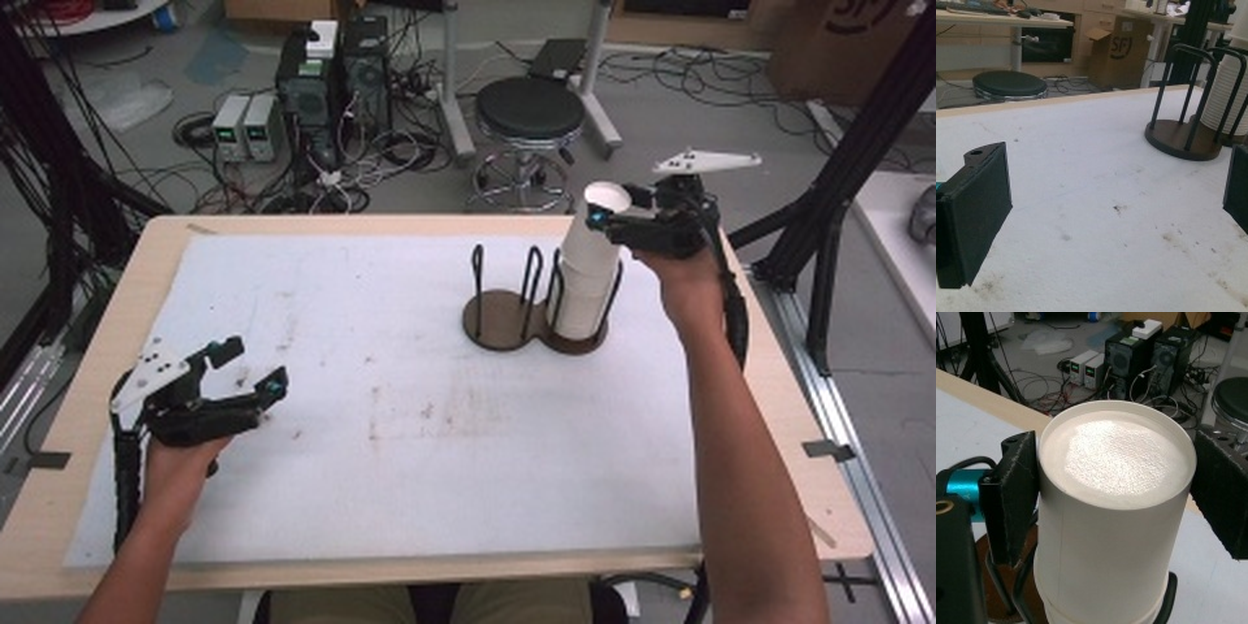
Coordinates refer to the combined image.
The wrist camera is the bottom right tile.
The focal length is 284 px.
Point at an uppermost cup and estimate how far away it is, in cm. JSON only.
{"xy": [1116, 503], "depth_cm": 8.4}
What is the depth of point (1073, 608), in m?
0.12
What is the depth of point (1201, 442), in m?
0.10
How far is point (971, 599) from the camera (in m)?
0.05
